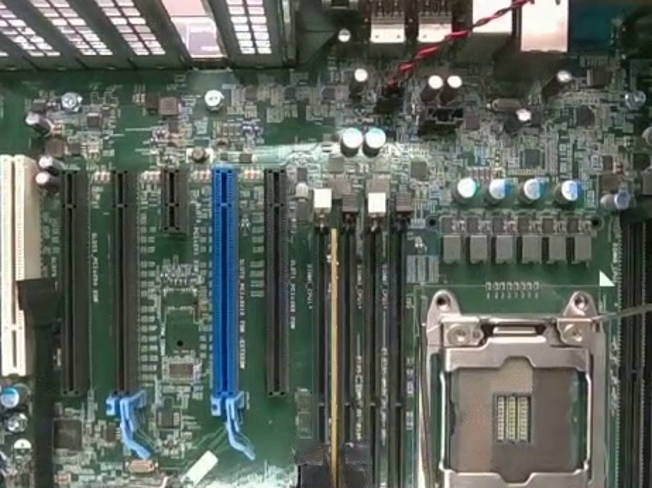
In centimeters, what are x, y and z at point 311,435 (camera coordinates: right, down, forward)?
(-0.6, 7.8, 22.2)

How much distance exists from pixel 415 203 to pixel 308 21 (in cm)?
8.4

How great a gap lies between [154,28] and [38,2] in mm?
37

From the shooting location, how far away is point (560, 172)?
23.3 cm

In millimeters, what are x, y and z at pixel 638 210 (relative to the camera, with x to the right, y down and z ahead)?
(120, -12, 218)

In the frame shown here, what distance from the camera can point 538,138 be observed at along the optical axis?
23.3 cm

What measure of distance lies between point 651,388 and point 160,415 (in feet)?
0.660

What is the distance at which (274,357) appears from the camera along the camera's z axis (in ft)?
0.720

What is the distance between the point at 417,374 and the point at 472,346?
25 mm

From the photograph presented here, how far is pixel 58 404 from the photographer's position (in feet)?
0.725

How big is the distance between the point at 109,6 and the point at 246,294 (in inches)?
4.44

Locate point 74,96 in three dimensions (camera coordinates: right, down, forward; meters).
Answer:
(-0.103, -0.060, 0.227)

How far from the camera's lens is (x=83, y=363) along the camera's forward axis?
21.8 cm

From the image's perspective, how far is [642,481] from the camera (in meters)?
0.224

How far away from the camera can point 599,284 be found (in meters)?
0.230

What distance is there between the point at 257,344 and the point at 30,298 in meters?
0.088

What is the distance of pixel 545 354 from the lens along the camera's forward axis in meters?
0.222

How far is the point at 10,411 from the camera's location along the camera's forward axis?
0.722 ft
